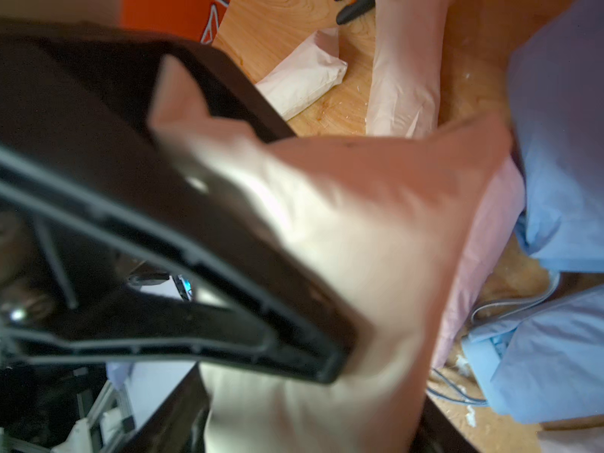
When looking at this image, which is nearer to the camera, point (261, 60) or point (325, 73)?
point (325, 73)

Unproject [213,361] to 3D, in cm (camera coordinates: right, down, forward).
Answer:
(-2.1, 3.0, 6.1)

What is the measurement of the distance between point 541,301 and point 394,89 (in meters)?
0.21

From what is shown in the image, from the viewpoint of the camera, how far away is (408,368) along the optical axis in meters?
0.06

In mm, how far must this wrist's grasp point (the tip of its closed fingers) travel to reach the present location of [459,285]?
165

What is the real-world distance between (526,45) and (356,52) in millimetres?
175

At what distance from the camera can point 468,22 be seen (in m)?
0.24

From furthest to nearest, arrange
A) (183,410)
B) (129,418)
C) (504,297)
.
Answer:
1. (129,418)
2. (504,297)
3. (183,410)

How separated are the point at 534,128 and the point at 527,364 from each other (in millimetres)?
154

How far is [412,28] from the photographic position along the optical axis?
0.23 meters

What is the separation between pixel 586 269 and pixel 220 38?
1.955 feet

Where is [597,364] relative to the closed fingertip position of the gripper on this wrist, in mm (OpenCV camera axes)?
(181, 29, 63)

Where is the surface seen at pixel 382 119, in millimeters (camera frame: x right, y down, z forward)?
(77, -95, 242)

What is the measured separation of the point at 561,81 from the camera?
0.583 ft

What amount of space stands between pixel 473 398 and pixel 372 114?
262 millimetres

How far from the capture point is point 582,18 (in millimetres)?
169

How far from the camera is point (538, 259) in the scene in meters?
0.20

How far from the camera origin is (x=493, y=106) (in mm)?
232

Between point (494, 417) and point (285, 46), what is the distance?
479mm

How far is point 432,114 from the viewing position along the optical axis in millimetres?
234

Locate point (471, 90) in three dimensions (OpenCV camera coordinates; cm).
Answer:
(16.2, -12.1, 24.3)

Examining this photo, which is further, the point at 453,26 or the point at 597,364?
the point at 453,26

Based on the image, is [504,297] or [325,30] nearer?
[504,297]

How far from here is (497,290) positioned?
22.7 centimetres

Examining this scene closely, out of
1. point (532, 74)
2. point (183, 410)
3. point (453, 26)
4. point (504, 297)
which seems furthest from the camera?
point (453, 26)

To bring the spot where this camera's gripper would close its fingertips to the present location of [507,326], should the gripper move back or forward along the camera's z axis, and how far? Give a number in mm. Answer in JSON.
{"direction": "forward", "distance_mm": 99}

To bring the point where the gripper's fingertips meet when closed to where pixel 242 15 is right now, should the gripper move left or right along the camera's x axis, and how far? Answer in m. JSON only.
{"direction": "left", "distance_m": 0.106}
